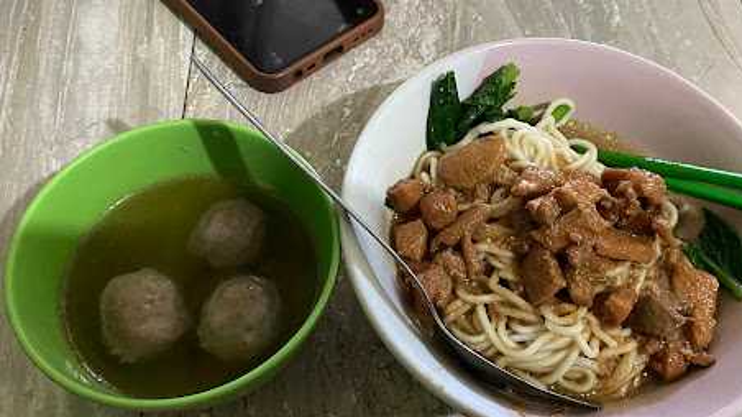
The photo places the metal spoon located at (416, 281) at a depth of 45 cm.
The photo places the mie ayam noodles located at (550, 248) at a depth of 46 cm.
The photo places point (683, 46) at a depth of 60 cm.
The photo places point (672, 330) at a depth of 46 cm.
